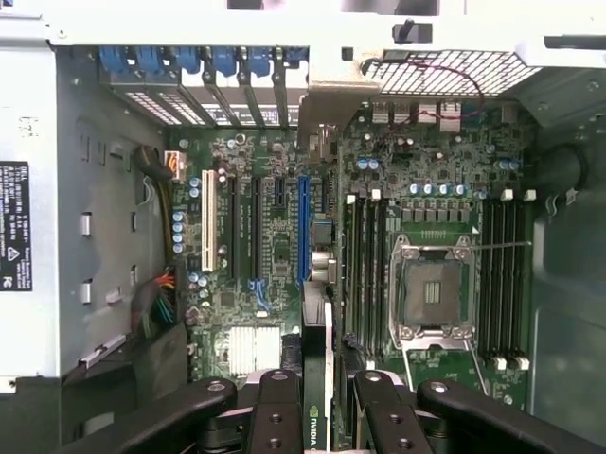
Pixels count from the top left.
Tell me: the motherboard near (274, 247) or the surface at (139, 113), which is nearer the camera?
the surface at (139, 113)
